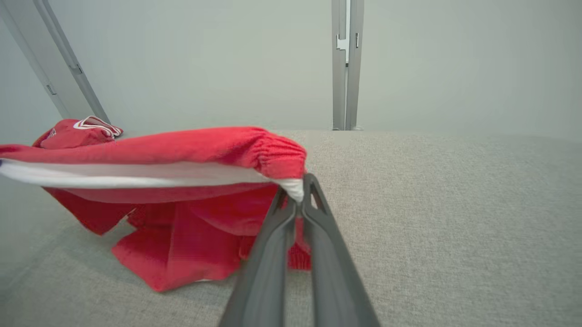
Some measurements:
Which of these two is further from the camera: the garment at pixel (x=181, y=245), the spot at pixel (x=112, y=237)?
the spot at pixel (x=112, y=237)

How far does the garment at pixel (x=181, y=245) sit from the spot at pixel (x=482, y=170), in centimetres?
35.3 centimeters

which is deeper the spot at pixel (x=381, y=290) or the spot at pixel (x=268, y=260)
the spot at pixel (x=381, y=290)

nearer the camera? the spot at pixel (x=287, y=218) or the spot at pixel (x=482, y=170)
the spot at pixel (x=287, y=218)

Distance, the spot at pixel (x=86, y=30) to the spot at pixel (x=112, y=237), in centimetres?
90.1 centimeters

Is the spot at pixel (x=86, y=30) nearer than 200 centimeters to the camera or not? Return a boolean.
true

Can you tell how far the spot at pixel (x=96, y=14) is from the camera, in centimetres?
70.0 centimeters

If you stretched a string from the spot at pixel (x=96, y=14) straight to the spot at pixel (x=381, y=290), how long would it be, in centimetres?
106.3 centimeters

